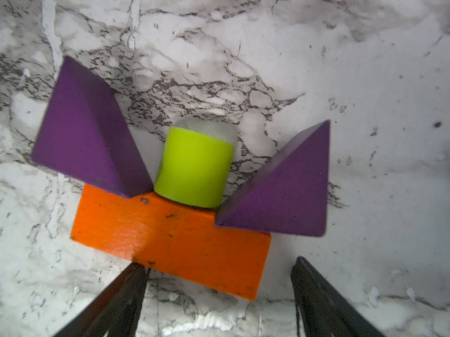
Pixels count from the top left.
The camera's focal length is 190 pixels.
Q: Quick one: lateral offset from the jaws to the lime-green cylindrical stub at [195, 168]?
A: Left by 0.012m
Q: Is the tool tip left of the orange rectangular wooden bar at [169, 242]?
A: No
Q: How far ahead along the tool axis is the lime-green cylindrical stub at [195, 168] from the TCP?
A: About 0.011m
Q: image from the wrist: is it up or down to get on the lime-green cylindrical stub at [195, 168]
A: Up
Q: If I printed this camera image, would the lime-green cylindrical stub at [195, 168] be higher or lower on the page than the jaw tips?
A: Higher
